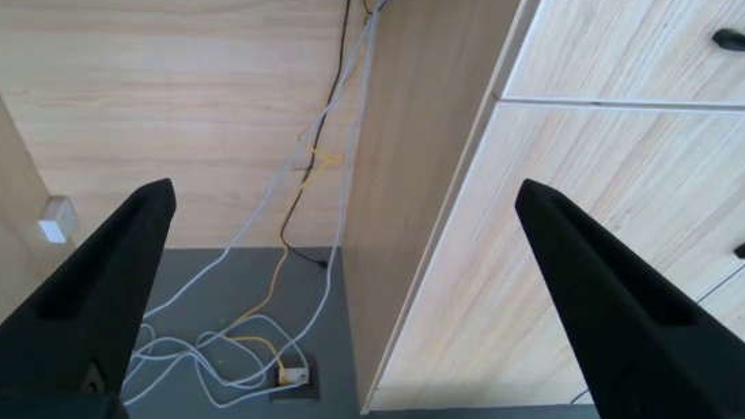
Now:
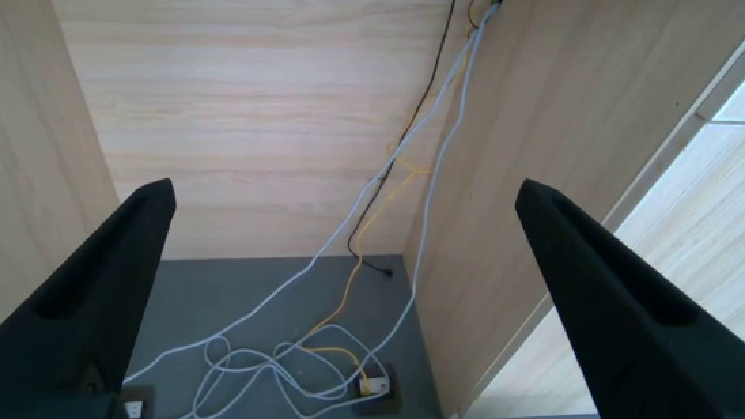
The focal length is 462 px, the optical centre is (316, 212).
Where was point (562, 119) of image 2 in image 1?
[423, 103]
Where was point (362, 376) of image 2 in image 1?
[279, 365]
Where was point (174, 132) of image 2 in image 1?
[91, 120]
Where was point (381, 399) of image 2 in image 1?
[299, 389]
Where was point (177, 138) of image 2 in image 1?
[94, 125]
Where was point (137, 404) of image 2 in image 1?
hidden
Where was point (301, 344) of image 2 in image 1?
[224, 334]
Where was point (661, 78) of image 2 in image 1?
[473, 58]
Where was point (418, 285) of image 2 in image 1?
[347, 277]
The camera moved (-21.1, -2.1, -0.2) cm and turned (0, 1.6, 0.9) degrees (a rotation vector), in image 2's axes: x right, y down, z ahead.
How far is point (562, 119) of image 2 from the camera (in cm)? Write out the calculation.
Same point in image 1: (423, 103)
Lens distortion: small
Without the rotation = (423, 103) rotated by (0, -1.6, -0.9) degrees = (408, 102)
Shift in x = 408 − 562 = -154 px
Pixels from centre = 408 − 316 = 92 px
Depth = (focal length × move right − pixels from centre × move ahead) ÷ shift = (462 × (-21.1) − 92 × (-0.2)) ÷ (-154) = (-9748.2 − (-18.4)) ÷ (-154) = -9729.8 ÷ (-154) = 63.2 cm
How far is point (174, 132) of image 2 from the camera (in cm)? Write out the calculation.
Same point in image 1: (91, 120)
Lens distortion: small
Without the rotation = (91, 120) rotated by (0, -1.6, -0.9) degrees = (73, 122)
Shift in x = 73 − 174 = -101 px
Pixels from centre = 73 − 316 = -243 px
Depth = (focal length × move right − pixels from centre × move ahead) ÷ shift = (462 × (-21.1) − (-243) × (-0.2)) ÷ (-101) = (-9748.2 − 48.6) ÷ (-101) = -9796.8 ÷ (-101) = 97.0 cm
